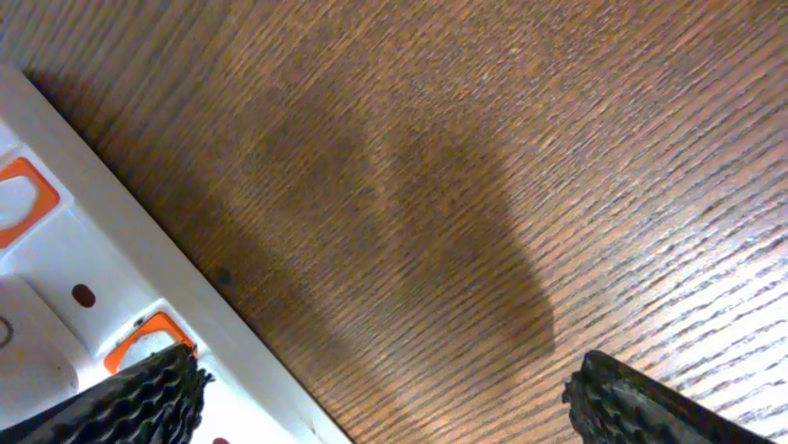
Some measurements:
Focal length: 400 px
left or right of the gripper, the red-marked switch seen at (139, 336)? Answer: Left
